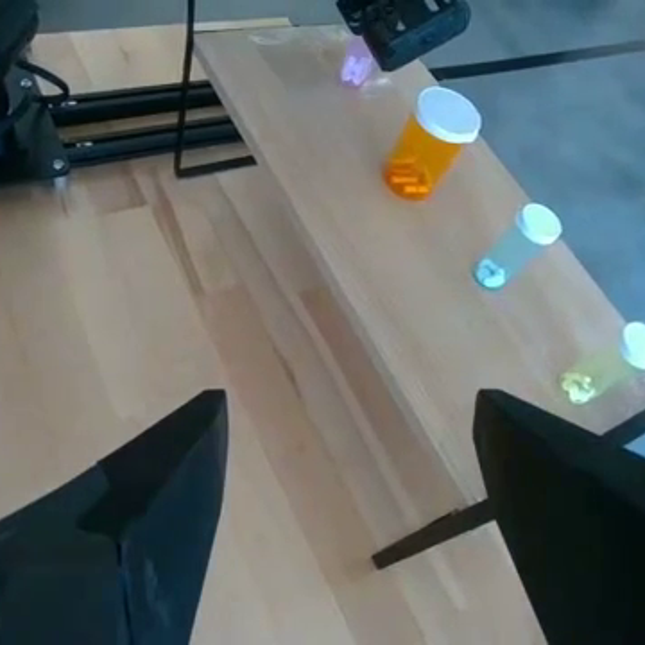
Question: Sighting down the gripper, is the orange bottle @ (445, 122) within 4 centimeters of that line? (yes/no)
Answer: No

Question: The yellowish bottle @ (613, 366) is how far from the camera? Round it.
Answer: Depth: 34 centimeters.

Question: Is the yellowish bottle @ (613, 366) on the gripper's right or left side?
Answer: Going by the photo, right.

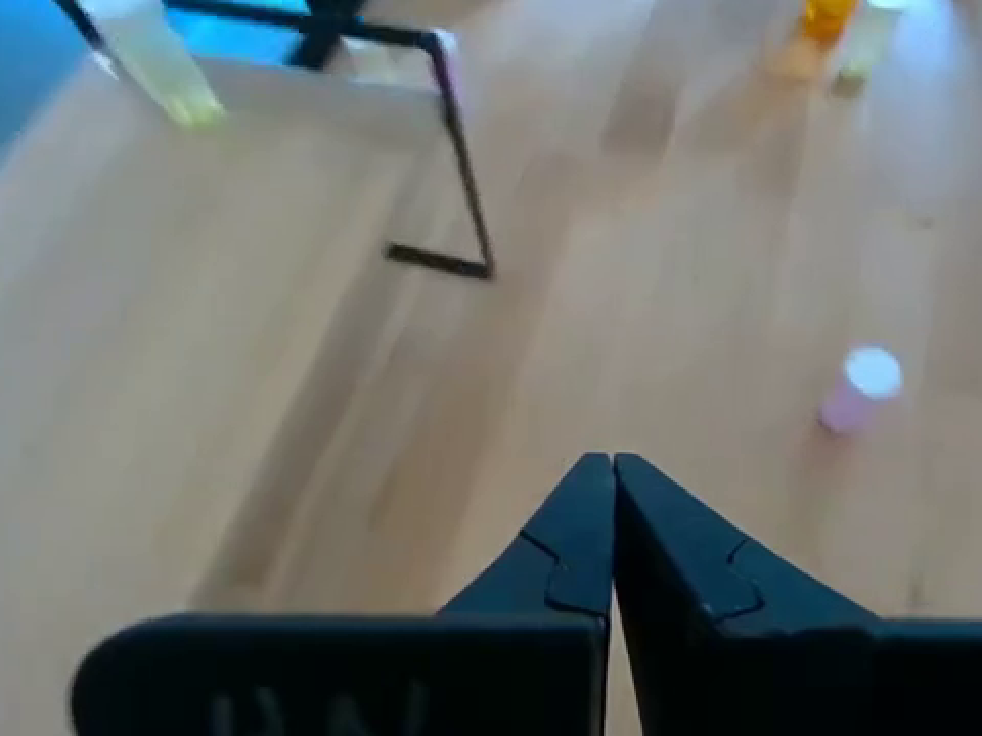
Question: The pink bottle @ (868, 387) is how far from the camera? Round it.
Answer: Depth: 32 centimeters.

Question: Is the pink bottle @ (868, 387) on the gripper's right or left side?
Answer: Going by the photo, right.

